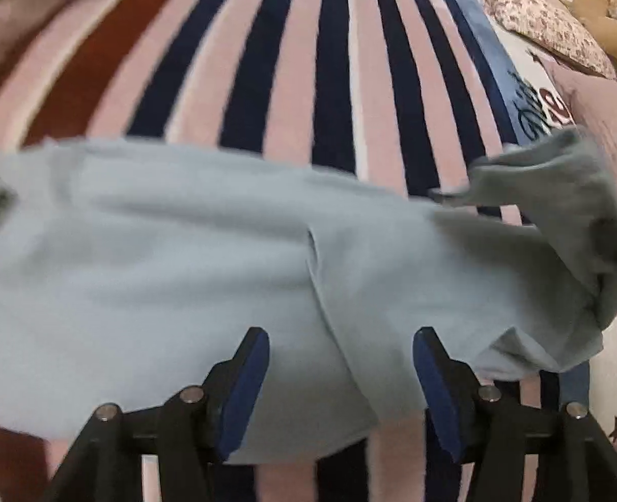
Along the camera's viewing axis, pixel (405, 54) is 281 mm out.
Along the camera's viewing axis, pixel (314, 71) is 242 mm out.
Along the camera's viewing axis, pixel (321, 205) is 193 mm out.
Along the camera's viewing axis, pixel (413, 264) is 183 mm out.
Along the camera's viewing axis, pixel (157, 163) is 182 mm out.
